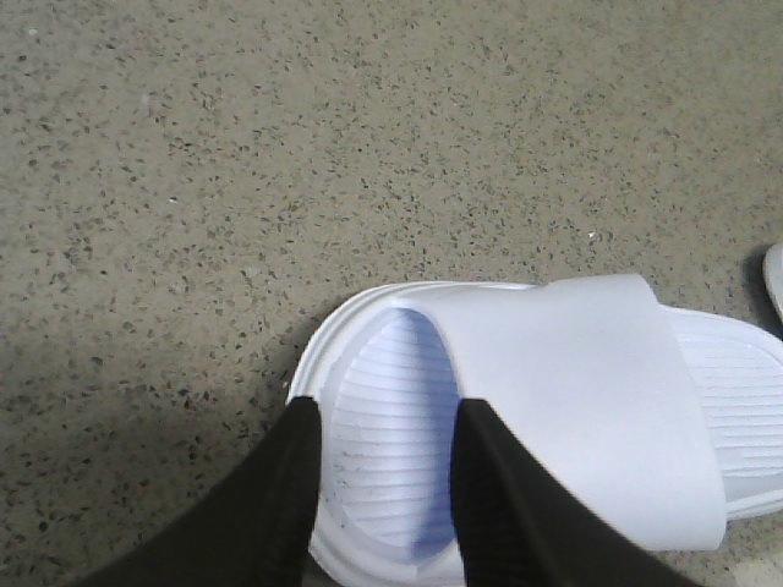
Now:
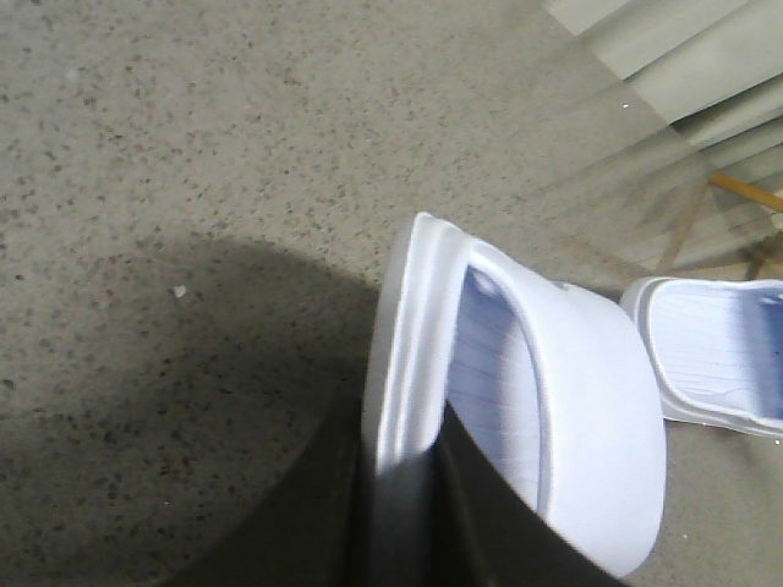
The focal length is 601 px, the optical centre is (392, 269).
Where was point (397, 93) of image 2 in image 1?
[489, 51]
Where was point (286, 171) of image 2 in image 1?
[359, 149]
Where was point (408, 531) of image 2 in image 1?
moved
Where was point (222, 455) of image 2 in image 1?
hidden
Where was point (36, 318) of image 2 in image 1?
[117, 306]
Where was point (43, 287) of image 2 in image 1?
[123, 280]
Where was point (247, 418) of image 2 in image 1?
hidden
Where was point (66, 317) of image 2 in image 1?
[144, 303]
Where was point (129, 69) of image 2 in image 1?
[195, 85]
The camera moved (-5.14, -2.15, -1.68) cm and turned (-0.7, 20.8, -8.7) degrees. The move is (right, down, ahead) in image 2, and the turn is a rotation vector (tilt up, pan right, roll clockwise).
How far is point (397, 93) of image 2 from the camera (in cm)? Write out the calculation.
Same point in image 1: (489, 51)
Lens distortion: small
With the camera's turn undone = (489, 51) rotated by (0.7, -20.8, 8.7) degrees = (302, 44)
Parallax in x = 302 - 397 = -95 px
Pixels from centre = 302 - 392 = -90 px
Depth = (focal length · move right - pixels from centre · move ahead) / parallax = (601 · (-5.14) - (-90) · (-1.68)) / (-95) = (-3089.14 - 151.2) / (-95) = -3240.34 / (-95) = 34.1 cm
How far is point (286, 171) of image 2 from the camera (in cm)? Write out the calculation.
Same point in image 1: (359, 149)
Lens distortion: small
With the camera's turn undone = (359, 149) rotated by (0.7, -20.8, 8.7) degrees = (148, 109)
Parallax in x = 148 - 286 = -138 px
Pixels from centre = 148 - 392 = -244 px
Depth = (focal length · move right - pixels from centre · move ahead) / parallax = (601 · (-5.14) - (-244) · (-1.68)) / (-138) = (-3089.14 - 409.92) / (-138) = -3499.06 / (-138) = 25.4 cm
